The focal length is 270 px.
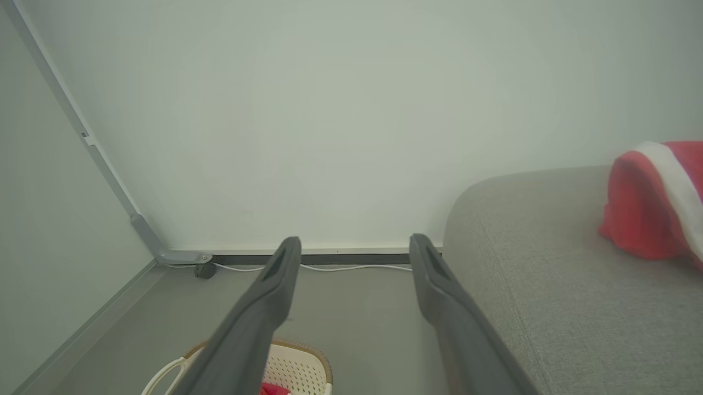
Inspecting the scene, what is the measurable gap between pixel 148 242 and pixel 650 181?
3.693 feet

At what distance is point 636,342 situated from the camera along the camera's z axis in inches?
7.35

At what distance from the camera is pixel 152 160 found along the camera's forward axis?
2.483 feet

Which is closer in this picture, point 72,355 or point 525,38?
point 525,38

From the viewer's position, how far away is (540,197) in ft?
1.261

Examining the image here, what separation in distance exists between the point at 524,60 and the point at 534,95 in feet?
0.240

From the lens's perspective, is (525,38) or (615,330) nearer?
(615,330)

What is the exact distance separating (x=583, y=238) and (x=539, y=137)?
352 mm

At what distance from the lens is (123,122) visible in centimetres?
70.4

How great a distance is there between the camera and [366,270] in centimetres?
79.6

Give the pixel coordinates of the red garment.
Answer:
(654, 202)

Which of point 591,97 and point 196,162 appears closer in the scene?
point 591,97

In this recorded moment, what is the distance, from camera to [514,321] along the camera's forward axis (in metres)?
0.253

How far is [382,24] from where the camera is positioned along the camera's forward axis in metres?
0.501

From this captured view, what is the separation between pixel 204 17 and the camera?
0.542 m

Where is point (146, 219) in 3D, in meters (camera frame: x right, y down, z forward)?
(-0.664, 0.074, 0.880)

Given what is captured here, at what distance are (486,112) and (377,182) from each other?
0.939 ft

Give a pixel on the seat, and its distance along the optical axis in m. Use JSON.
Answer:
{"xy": [549, 285], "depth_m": 0.257}

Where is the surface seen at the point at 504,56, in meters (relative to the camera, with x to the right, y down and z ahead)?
(0.291, -0.261, 0.494)
